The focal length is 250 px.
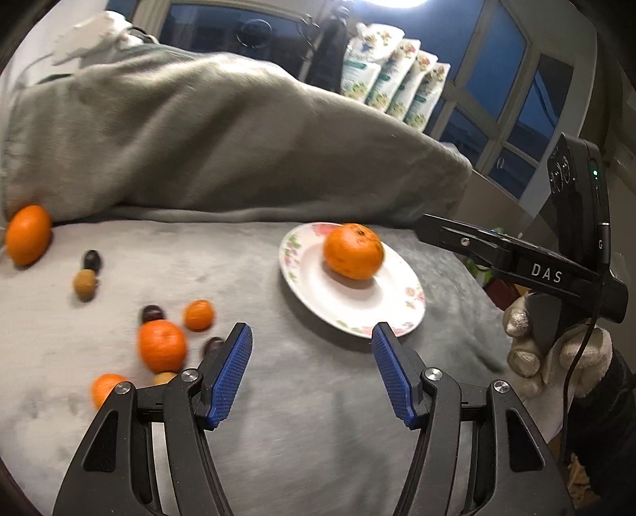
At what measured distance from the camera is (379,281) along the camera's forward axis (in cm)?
30.9

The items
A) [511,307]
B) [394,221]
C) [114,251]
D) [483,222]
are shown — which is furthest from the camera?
[483,222]

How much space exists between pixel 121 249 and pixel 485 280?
950 millimetres

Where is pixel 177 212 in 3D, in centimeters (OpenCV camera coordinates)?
(-17.7, -6.6, 27.9)

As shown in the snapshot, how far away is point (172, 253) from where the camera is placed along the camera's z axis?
23.6 centimetres

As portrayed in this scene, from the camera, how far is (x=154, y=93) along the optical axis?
0.163 metres

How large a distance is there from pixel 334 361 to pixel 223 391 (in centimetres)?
14.8

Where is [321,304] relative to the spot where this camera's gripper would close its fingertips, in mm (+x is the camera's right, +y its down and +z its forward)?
(10, 7, 117)

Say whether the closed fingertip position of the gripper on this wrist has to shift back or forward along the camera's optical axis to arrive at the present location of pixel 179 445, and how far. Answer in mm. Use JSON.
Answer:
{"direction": "back", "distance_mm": 87}

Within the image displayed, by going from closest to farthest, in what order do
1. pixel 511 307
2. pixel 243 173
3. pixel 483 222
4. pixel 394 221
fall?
pixel 511 307 → pixel 243 173 → pixel 394 221 → pixel 483 222

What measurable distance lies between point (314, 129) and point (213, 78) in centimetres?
13.8

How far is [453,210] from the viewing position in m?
0.511

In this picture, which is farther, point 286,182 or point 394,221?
point 394,221

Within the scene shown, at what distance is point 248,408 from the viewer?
15.3cm

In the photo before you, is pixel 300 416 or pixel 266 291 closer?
pixel 300 416

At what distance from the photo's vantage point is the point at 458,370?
0.765 ft

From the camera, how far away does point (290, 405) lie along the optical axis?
0.165 metres

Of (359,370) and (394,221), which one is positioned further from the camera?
(394,221)

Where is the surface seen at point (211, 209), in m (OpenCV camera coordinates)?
(-0.138, -0.074, 0.306)

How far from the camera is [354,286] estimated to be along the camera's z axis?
28.9cm

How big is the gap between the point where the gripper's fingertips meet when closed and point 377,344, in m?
0.039

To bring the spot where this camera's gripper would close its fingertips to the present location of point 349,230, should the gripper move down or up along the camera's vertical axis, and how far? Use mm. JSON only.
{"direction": "up", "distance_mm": 72}

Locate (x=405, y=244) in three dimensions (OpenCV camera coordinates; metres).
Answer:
(0.170, -0.035, 0.423)

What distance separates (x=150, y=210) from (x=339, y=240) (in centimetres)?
24.3

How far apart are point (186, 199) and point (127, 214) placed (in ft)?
0.278

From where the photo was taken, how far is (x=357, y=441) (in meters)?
0.152

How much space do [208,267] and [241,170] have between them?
0.414 feet
